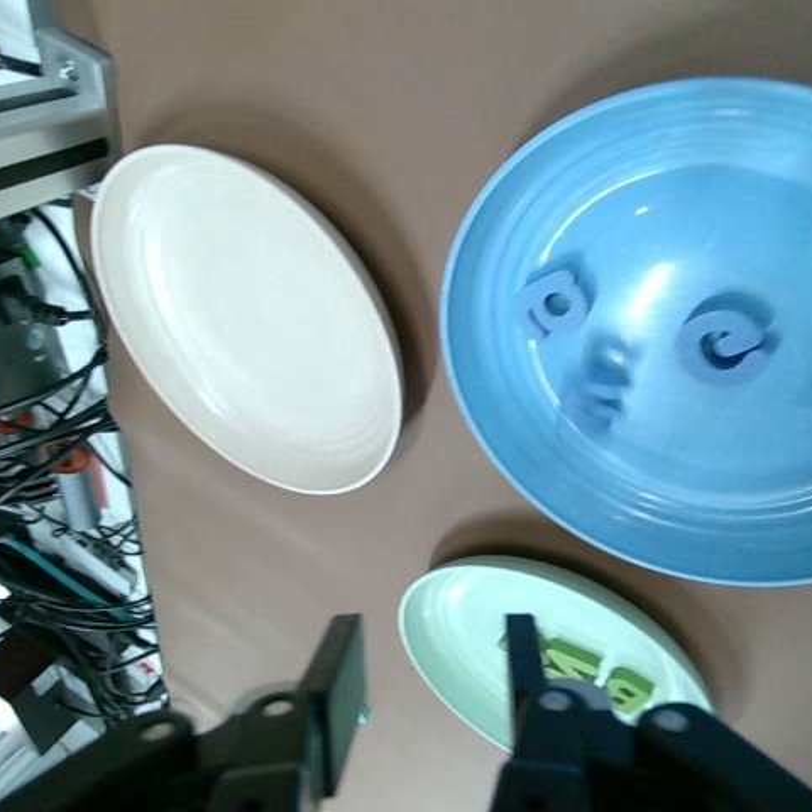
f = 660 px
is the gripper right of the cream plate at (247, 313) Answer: Yes
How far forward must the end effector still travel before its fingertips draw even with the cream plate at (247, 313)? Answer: 18.8 cm
